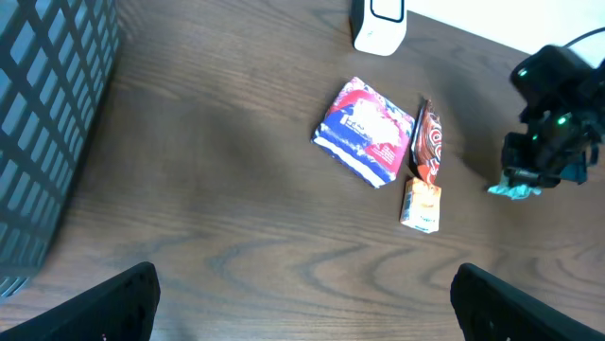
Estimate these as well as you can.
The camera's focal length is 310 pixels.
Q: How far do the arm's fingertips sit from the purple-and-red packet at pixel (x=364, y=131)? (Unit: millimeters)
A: The fingertips are 376mm from the purple-and-red packet at pixel (x=364, y=131).
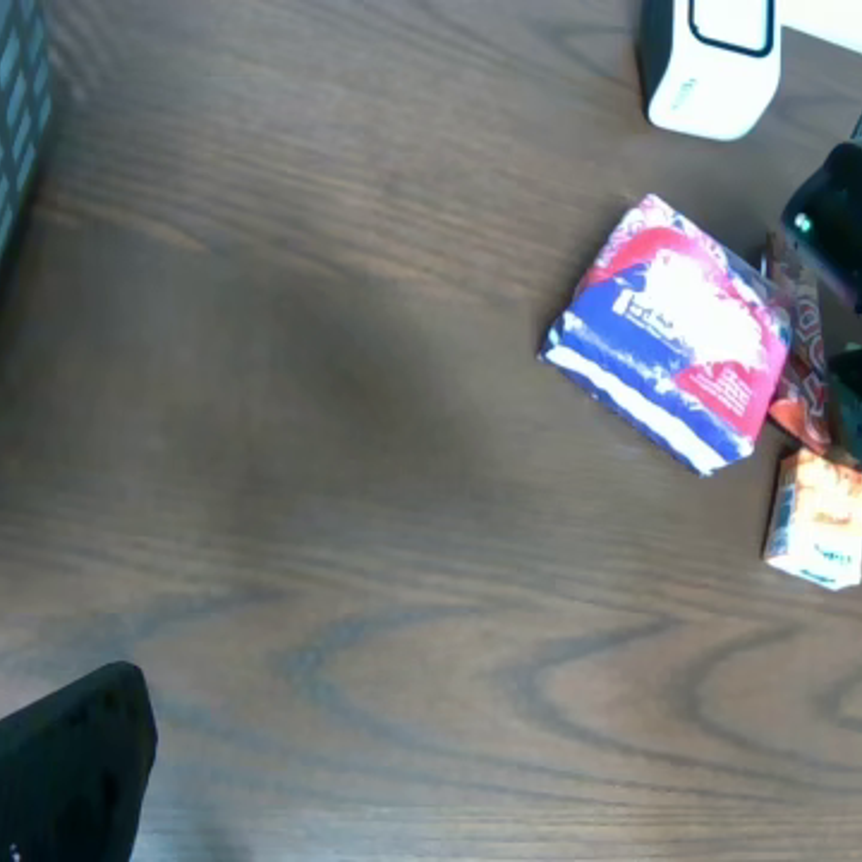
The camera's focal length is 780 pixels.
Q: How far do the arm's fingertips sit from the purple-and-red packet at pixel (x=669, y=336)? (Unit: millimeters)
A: The fingertips are 387mm from the purple-and-red packet at pixel (x=669, y=336).
